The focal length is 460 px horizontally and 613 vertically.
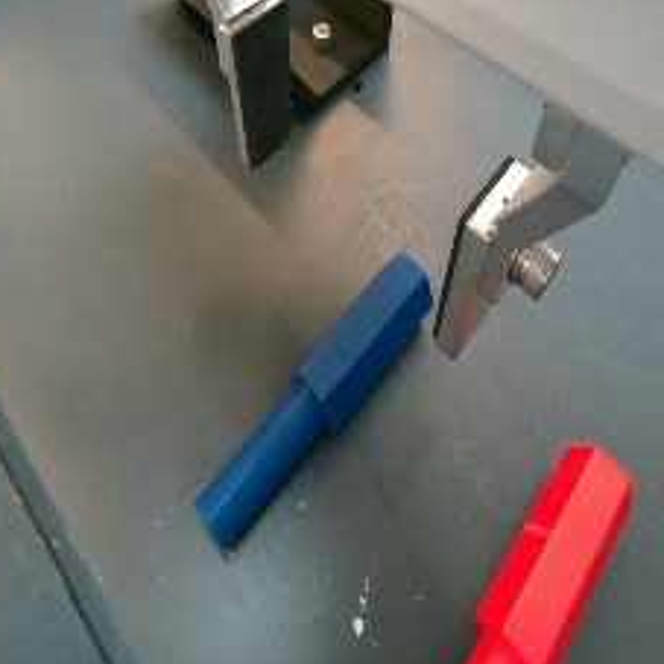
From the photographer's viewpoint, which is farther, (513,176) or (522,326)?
(522,326)

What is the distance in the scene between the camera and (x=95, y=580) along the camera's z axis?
144mm

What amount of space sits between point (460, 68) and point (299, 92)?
9.3 cm

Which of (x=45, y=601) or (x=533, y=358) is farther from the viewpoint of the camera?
(x=533, y=358)

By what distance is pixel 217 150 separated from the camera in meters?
0.220

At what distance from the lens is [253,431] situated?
16.5cm

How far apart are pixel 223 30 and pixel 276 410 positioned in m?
0.095

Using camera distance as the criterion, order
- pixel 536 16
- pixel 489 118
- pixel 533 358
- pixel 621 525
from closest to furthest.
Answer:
pixel 536 16, pixel 621 525, pixel 533 358, pixel 489 118

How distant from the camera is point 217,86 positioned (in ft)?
0.786

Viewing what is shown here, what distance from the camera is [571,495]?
0.137 metres

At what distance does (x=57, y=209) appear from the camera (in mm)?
205

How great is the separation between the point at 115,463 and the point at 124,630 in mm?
41

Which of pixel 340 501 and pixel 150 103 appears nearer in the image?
pixel 340 501

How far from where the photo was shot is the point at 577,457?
0.481ft

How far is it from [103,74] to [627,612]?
0.293m

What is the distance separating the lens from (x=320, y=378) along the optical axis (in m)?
0.151

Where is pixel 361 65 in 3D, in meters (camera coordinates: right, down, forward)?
(0.016, -0.107, 0.241)

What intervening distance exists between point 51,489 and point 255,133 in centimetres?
12.0

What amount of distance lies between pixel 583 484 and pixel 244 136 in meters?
0.145

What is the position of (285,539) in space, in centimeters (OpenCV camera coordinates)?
(-1.5, 5.1, 15.0)

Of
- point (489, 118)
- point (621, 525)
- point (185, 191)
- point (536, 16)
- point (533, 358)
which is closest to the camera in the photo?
point (536, 16)

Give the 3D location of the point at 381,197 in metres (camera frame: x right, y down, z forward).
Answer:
(0.023, -0.047, 0.209)

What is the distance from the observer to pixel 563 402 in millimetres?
171
